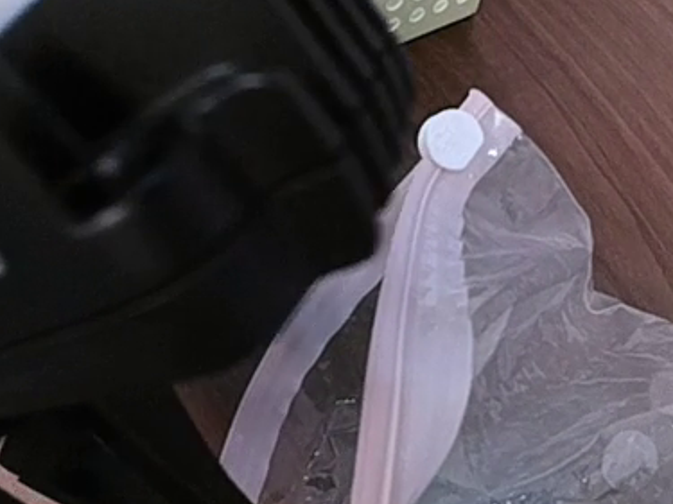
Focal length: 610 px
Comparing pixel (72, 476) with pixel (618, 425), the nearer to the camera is pixel (72, 476).
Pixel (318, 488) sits 216 millimetres from the camera.
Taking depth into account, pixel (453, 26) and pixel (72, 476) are 285 millimetres apart.
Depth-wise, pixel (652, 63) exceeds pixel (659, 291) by 53 millimetres.
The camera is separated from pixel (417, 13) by 289 millimetres.
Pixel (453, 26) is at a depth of 312 millimetres.
